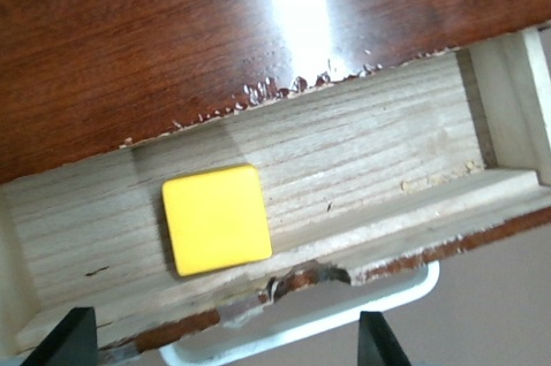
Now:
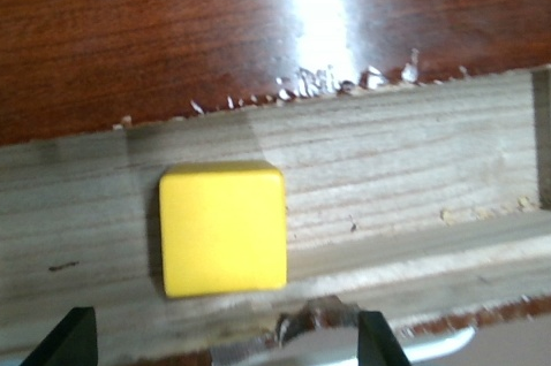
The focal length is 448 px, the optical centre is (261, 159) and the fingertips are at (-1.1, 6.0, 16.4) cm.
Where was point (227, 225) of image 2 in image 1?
[218, 214]
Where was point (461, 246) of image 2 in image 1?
[414, 207]
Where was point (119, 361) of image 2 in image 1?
[149, 327]
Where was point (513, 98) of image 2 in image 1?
[445, 81]
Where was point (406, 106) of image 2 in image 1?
[356, 101]
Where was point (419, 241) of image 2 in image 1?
[382, 209]
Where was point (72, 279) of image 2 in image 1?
[105, 280]
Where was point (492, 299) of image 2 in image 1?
[435, 241]
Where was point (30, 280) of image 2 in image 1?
[72, 286]
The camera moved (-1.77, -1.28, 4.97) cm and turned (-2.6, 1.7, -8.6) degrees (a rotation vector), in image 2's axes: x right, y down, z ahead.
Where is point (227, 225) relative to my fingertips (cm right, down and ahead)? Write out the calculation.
In image 1: (218, 214)
Lens distortion: small
Without the rotation = (218, 214) rotated by (2.6, -1.7, 8.6) degrees = (199, 186)
Shift in y = 186 - 225 = -39 px
Pixels from centre = 186 - 159 = 27 px
Depth = (focal length * move down - pixels from centre * move ahead) / shift = (448 * (-1.28) - 27 * 4.97) / (-39) = (-573.44 - 134.19) / (-39) = -707.63 / (-39) = 18.1 cm
Right of the camera = (x - centre x) * depth / focal length = (227 - 261) * 18.1 / 448 = -1.4 cm
Down from the camera = (y - centre y) * depth / focal length = (225 - 159) * 18.1 / 448 = 2.7 cm
Offset = (right, down, depth) - fingertips = (-1.4, 2.7, 18.1) - (-1.1, 6.0, 16.4) = (-0.3, -3.3, 1.7) cm
If I closed now, would that point be between the fingertips? no
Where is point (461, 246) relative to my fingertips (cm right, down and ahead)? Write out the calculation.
In image 1: (414, 207)
Lens distortion: small
Without the rotation = (414, 207) rotated by (2.6, -1.7, 8.6) degrees = (391, 207)
Shift in x = 391 - 461 = -70 px
Pixels from centre = 391 - 261 = 130 px
Depth = (focal length * move right - pixels from centre * move ahead) / shift = (448 * (-1.77) - 130 * 4.97) / (-70) = (-792.96 - 646.1) / (-70) = -1439.06 / (-70) = 20.6 cm
Right of the camera = (x - centre x) * depth / focal length = (461 - 261) * 20.6 / 448 = 9.2 cm
Down from the camera = (y - centre y) * depth / focal length = (246 - 159) * 20.6 / 448 = 4.0 cm
Offset = (right, down, depth) - fingertips = (9.2, 4.0, 20.6) - (-1.1, 6.0, 16.4) = (10.3, -2.0, 4.2) cm
If I closed now, would that point be between the fingertips? no
